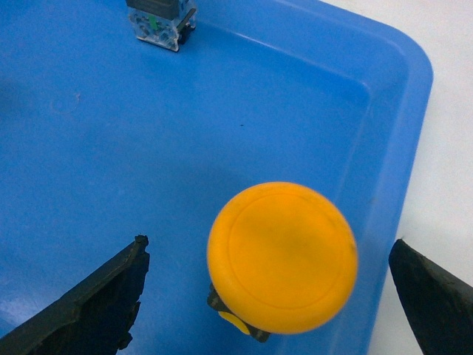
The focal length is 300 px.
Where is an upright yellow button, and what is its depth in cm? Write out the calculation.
Pixel: (282, 256)
Edges: (282, 182), (282, 333)
Apparent size = 333 − 182 = 151 px
Actual size ≈ 3.8 cm
Distance = focal length × actual size / apparent size = 300 × 3.8 / 151 = 7.5 cm
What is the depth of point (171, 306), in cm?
13.5
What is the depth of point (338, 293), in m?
0.070
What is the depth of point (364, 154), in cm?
16.3
